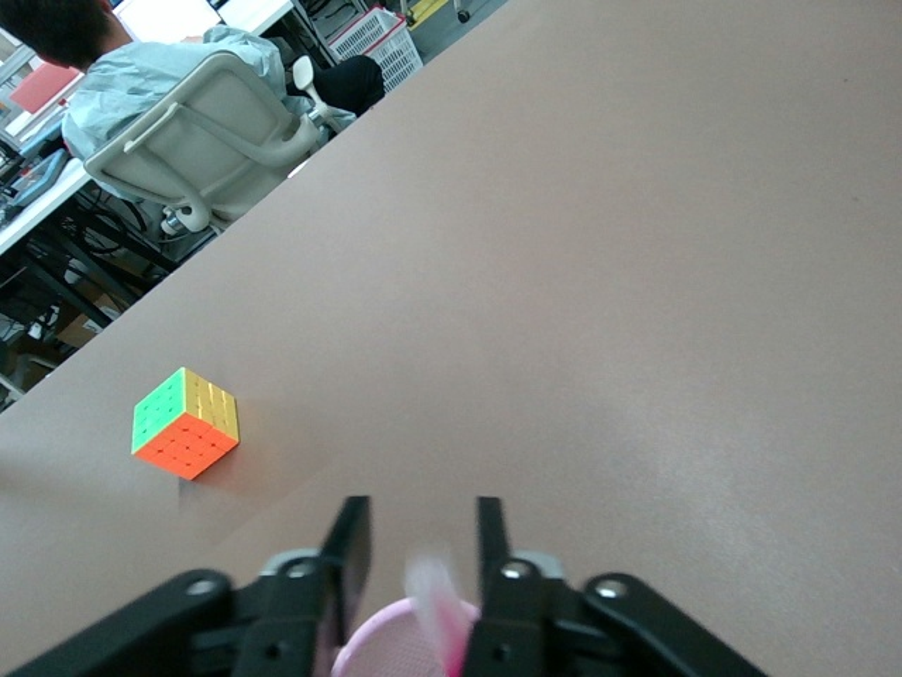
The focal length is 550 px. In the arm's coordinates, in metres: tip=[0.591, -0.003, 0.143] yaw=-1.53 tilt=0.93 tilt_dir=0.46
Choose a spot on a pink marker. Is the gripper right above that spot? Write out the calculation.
Pink marker: at (440, 608)
Where the gripper would land: (578, 647)
Offset right in the image ≈ -0.021 m
Offset up in the image ≈ -0.002 m
Image right, in the arm's axes = (cos(yaw), sin(yaw)) = (cos(-1.53), sin(-1.53)) = (0.041, -0.999)
Image up, in the arm's axes = (-sin(yaw), cos(yaw)) = (0.999, 0.041)
Move = offset right × image right + offset up × image up = -0.021 × (0.041, -0.999) + (-0.002) × (0.999, 0.041) = (-0.003, 0.021) m
Target = tip + move = (0.591, -0.003) + (-0.003, 0.021) = (0.588, 0.018) m
Length of the move = √((-0.003)² + 0.021²) = 0.021 m
Lined up (within 0.02 m)? 0.021 ≥ 0.02, so no
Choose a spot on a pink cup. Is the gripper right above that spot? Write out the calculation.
Pink cup: at (409, 642)
Where the gripper would land: (578, 647)
Offset right in the image ≈ -0.049 m
Offset up in the image ≈ -0.005 m
Image right, in the arm's axes = (cos(yaw), sin(yaw)) = (cos(-1.53), sin(-1.53)) = (0.041, -0.999)
Image up, in the arm's axes = (-sin(yaw), cos(yaw)) = (0.999, 0.041)
Move = offset right × image right + offset up × image up = -0.049 × (0.041, -0.999) + (-0.005) × (0.999, 0.041) = (-0.007, 0.049) m
Target = tip + move = (0.591, -0.003) + (-0.007, 0.049) = (0.584, 0.046) m
Length of the move = √((-0.007)² + 0.049²) = 0.049 m
Lined up (within 0.02 m)? 0.049 ≥ 0.02, so no
